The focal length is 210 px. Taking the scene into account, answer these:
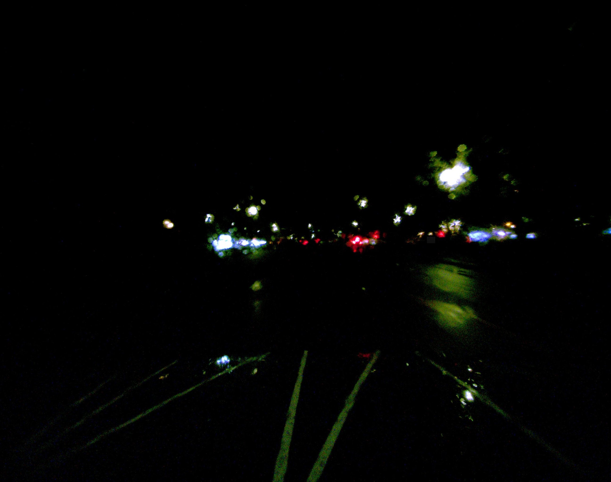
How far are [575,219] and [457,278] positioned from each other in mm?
69149

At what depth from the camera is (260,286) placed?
8.22 meters

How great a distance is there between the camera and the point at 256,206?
127 ft

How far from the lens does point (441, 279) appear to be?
27.6 ft

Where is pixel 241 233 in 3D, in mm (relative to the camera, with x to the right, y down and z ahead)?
(-15243, -2215, 49844)

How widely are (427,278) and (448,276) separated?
4.22ft

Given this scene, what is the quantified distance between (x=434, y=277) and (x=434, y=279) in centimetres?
29

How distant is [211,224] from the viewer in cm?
6126

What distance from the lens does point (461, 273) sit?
9822mm

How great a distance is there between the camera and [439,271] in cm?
1041

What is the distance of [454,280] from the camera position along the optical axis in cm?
827

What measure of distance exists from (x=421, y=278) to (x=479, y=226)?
61715 mm

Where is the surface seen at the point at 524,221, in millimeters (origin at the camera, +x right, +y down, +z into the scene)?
(52787, -5275, 52092)

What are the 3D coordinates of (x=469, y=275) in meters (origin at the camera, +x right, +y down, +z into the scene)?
(7.06, 1.41, 9.31)

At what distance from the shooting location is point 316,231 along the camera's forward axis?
4307cm

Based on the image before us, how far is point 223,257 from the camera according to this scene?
1838cm

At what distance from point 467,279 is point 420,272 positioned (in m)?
2.11
